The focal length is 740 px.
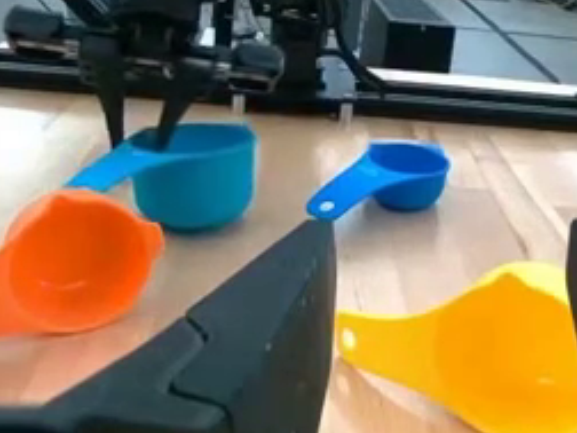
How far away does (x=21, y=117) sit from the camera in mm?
692

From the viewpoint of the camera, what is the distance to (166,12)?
0.480m

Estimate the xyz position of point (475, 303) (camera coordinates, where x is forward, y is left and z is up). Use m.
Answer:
(0.345, -0.087, -0.040)

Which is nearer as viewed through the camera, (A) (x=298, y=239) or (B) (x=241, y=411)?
(B) (x=241, y=411)

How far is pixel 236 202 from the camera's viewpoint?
52.5cm

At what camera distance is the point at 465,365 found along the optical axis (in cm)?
35.5

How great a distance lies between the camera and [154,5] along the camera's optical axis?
0.473 meters

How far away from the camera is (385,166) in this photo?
58.8 cm

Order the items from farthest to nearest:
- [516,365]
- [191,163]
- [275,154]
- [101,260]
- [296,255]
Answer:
[275,154] → [191,163] → [101,260] → [516,365] → [296,255]

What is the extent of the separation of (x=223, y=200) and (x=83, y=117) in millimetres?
248

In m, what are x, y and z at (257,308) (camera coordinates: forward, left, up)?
(0.079, 0.003, -0.009)

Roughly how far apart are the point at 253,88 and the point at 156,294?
18.0cm

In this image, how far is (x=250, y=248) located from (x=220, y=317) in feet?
1.426

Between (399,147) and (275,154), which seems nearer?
(399,147)

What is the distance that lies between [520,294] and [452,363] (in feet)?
0.166

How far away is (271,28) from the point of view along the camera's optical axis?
0.736 m

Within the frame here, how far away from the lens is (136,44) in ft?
1.668

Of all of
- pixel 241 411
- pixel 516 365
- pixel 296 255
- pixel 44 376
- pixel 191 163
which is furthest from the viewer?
pixel 191 163

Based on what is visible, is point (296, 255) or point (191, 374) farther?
point (296, 255)

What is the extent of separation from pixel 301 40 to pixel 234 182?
10.74 inches

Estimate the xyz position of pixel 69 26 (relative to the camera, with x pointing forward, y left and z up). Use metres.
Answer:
(0.501, 0.142, 0.126)

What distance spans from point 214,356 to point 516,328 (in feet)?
0.963

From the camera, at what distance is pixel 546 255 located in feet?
1.718
